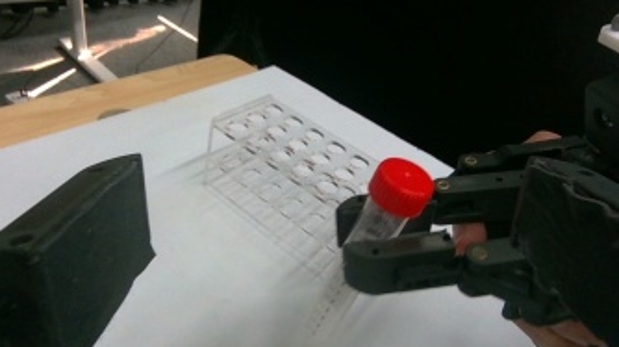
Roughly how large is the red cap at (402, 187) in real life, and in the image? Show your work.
Real size ~ 1.9 cm
Edge pixels: (377, 171), (425, 203)
Size in pixels = sqrt((425 - 377)**2 + (203 - 171)**2) = 58 px
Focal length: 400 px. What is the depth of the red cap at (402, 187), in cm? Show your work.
Depth = focal length * real size / size in pixels = 400 * 1.9 / 58 = 13.1 cm
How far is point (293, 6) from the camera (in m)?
1.31
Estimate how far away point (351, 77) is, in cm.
121.6
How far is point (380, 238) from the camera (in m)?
0.15
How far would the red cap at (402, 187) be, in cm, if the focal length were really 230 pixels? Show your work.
Depth = focal length * real size / size in pixels = 230 * 1.9 / 58 = 7.5 cm
